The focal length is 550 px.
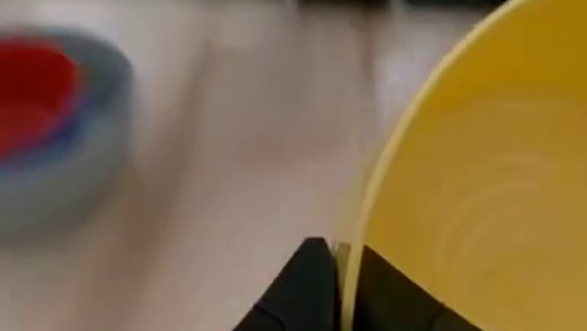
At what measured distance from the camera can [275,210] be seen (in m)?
0.334

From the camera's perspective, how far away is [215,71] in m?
0.452

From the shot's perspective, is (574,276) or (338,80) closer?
(574,276)

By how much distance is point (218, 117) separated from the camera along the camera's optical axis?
40.4 centimetres

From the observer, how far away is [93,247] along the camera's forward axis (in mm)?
302

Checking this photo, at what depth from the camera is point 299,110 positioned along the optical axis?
1.365 ft

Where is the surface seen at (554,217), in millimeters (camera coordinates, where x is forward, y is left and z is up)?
(135, -64, -13)

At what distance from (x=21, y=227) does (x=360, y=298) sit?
27.5cm

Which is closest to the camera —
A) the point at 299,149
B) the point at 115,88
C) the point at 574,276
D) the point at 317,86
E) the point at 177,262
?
the point at 574,276

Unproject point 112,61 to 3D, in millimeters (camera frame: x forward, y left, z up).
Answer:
(350, 117, 67)

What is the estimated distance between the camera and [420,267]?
0.411 feet

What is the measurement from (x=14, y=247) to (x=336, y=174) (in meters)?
0.198

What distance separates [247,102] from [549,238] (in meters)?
0.309

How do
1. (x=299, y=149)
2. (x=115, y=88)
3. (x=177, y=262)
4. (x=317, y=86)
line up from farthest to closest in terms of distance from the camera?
(x=317, y=86), (x=299, y=149), (x=115, y=88), (x=177, y=262)

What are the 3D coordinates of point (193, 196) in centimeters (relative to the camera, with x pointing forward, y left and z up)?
(33.8, 6.2, -1.9)

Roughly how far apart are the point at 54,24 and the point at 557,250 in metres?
0.486

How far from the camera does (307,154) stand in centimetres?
37.7

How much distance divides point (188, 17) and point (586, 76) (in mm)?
450

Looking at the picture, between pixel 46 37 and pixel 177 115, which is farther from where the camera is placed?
pixel 177 115

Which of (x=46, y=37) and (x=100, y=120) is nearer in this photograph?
(x=100, y=120)

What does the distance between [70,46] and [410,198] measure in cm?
29.6

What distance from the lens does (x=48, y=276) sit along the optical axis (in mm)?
286

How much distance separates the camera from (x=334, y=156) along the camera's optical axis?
377 mm
